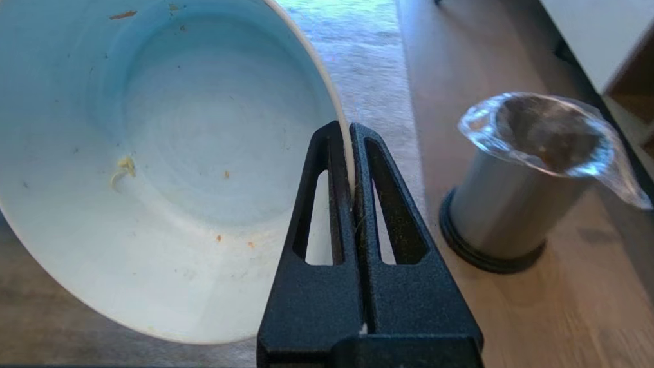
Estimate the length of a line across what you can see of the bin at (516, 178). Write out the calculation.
Physical size ≈ 36.5 cm
Endpoints: (445, 212), (616, 132)
Size in pixels = √((616 - 445)² + (212 - 132)²) = 189 px
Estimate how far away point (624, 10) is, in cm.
102.0
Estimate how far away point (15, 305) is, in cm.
78.4
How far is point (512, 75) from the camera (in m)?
1.347
